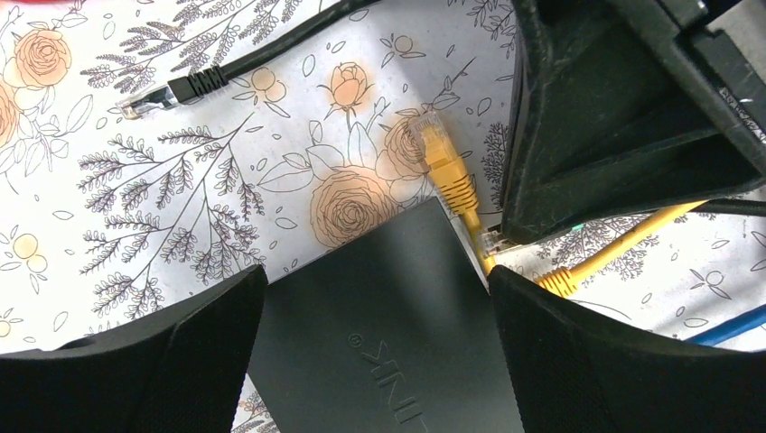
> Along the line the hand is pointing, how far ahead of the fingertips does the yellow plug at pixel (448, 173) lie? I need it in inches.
Around 1.3 in
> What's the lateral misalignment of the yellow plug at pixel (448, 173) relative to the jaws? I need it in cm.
Right: 2.8 cm
